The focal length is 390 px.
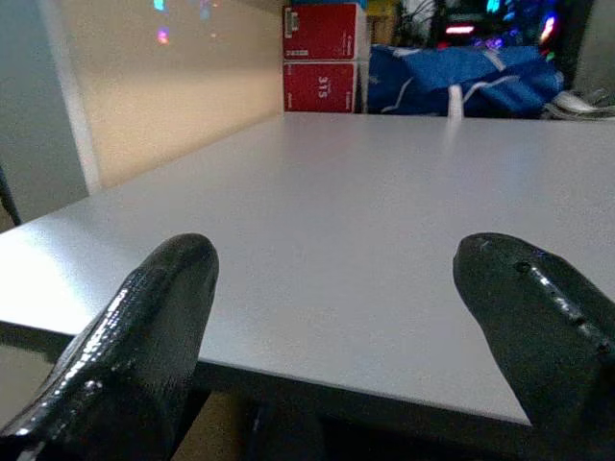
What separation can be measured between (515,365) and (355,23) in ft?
2.879

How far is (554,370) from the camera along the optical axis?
67 mm

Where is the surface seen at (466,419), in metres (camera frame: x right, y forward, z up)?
(0.061, 0.148, -0.074)

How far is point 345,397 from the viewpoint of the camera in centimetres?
16.3

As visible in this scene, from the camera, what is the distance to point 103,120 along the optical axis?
38.3 cm

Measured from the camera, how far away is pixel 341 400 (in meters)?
0.163

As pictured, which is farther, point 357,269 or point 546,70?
point 546,70

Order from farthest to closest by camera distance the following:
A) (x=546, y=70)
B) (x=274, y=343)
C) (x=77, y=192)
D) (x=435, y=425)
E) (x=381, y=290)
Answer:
(x=546, y=70) > (x=77, y=192) > (x=381, y=290) > (x=274, y=343) > (x=435, y=425)

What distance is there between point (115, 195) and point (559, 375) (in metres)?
0.385

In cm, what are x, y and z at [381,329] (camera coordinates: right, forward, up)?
(3.7, 19.2, -5.1)

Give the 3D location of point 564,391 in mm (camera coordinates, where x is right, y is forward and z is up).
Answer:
(43, 65, -28)

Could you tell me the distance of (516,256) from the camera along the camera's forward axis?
0.079m

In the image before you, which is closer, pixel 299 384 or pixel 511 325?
pixel 511 325

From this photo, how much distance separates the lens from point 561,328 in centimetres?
6.5

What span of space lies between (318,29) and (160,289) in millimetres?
889

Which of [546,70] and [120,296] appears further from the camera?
[546,70]

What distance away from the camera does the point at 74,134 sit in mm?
347

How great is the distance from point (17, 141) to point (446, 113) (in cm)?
72.8

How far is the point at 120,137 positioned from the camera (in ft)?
1.350

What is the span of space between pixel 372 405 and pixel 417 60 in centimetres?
79.1

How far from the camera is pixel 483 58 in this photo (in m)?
0.793

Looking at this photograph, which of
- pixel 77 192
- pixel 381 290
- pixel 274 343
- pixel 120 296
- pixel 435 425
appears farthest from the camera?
pixel 77 192

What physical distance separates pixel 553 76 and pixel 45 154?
92.6 cm
